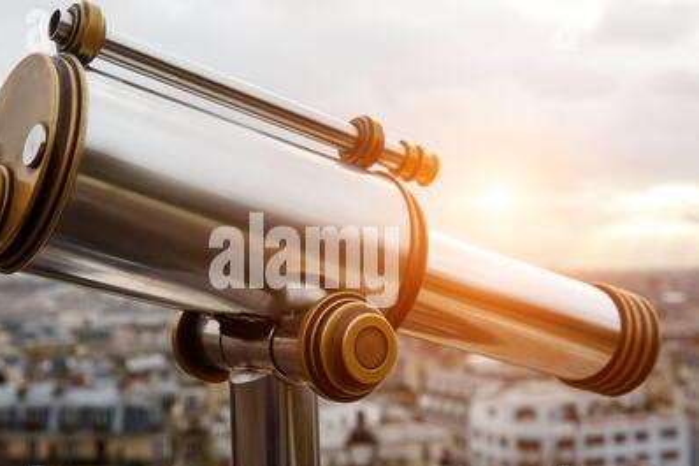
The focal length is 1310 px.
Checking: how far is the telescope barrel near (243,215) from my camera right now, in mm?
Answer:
1123
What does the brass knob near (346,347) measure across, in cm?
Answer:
9.0
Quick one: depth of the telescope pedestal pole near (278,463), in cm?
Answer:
119.8
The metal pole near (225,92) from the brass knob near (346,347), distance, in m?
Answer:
0.279
